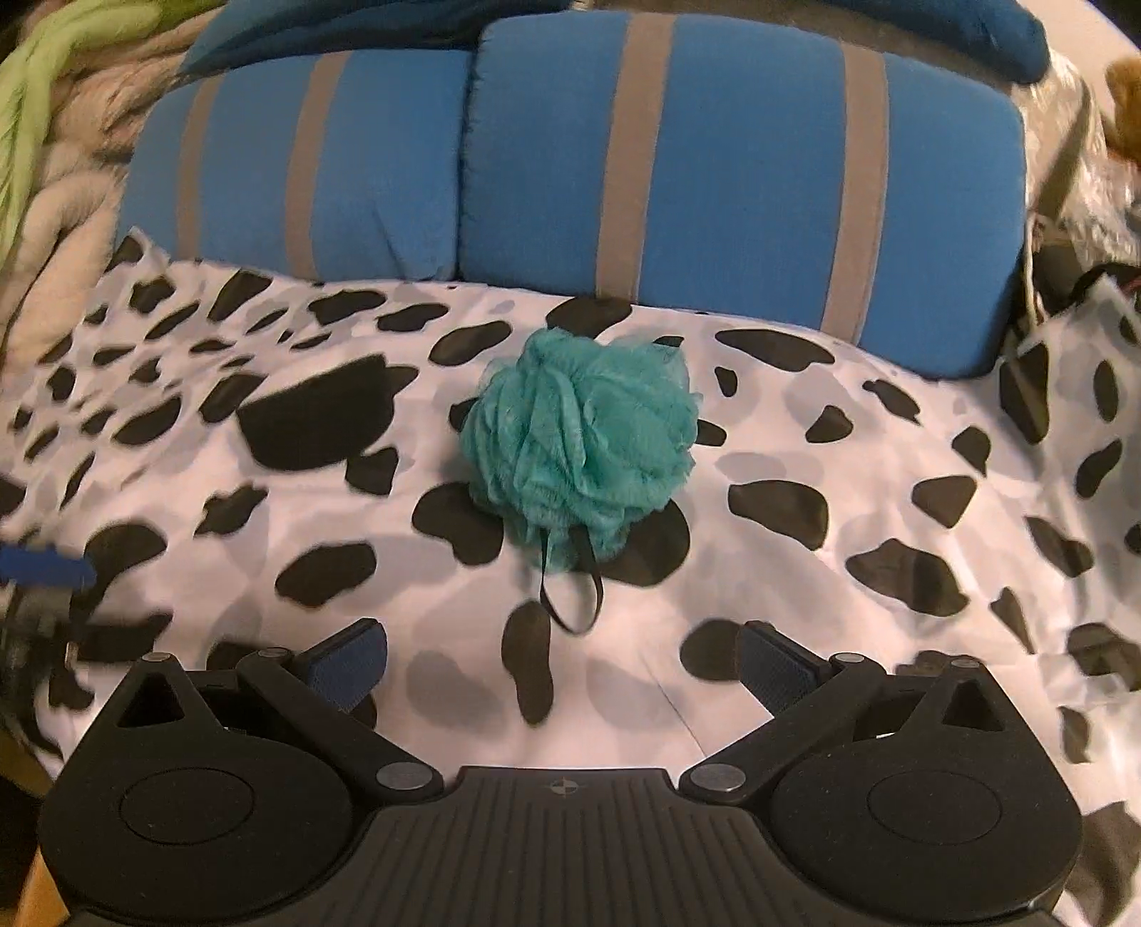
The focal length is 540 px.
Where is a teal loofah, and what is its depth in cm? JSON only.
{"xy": [580, 433], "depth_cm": 25.5}
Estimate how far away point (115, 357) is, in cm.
50.0
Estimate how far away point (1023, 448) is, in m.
0.339
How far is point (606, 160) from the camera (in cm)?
43.1
